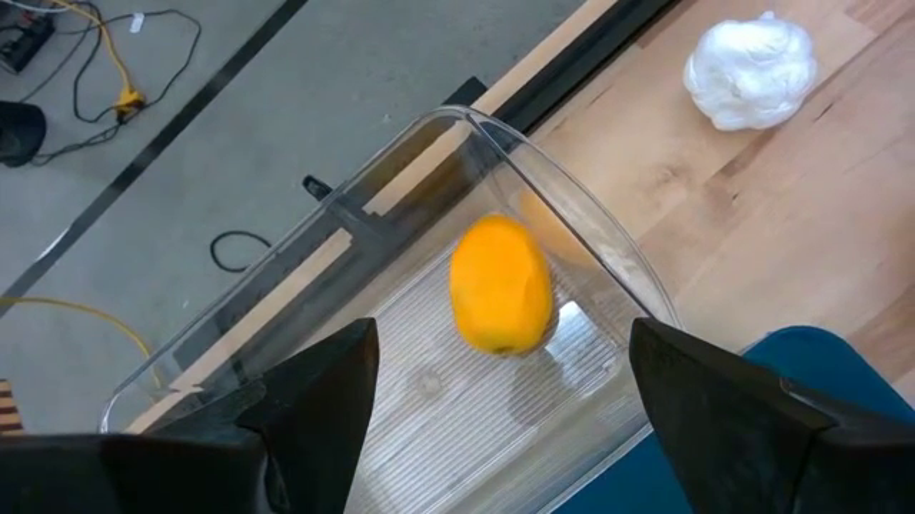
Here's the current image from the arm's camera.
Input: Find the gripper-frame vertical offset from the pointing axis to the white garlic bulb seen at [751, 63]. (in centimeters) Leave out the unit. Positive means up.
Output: +7.0
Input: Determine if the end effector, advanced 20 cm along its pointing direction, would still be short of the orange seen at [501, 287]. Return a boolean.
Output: false
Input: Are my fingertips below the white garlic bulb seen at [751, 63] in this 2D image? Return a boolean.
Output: true
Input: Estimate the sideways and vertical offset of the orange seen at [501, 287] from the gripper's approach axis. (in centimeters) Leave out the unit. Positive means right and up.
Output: +0.9, -3.4
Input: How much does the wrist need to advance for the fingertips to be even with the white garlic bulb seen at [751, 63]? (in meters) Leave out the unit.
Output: 0.149
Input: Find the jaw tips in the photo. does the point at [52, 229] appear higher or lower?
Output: higher
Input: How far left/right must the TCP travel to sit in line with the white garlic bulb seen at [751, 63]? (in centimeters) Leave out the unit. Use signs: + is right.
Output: +13.1
